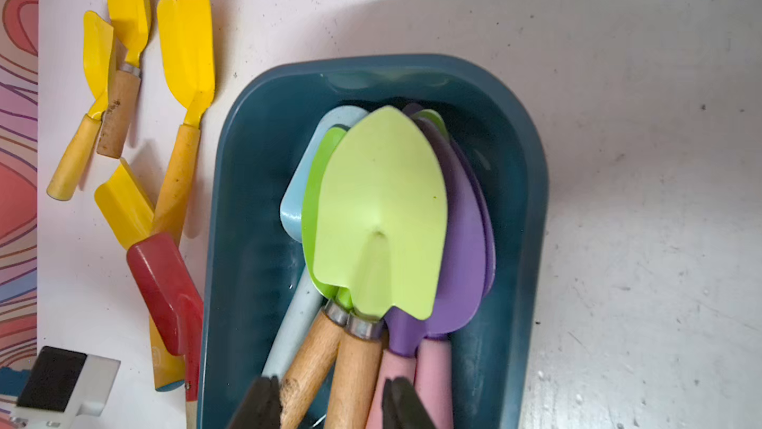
**Question:** Using a heat-style depth colormap where near is light and far is dark, would the yellow shovel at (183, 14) or the lime-green blade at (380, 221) be the darker patch? Answer the lime-green blade or the yellow shovel.
**Answer:** the yellow shovel

**Question:** After rotating the image 180 degrees, would the lime-green blade be shown lower than the yellow shovel?
**Answer:** no

**Question:** If the arm carries something sideways from the lime-green blade to the yellow shovel, which direction does it move across the picture, right or left?
**Answer:** left

**Question:** If the camera image were accidentally flipped horizontally twice, which side of the gripper would the yellow shovel be on, left or right?
**Answer:** left

**Question:** Would the lime-green blade need a longer hook than the yellow shovel to pull it in to the camera?
**Answer:** no

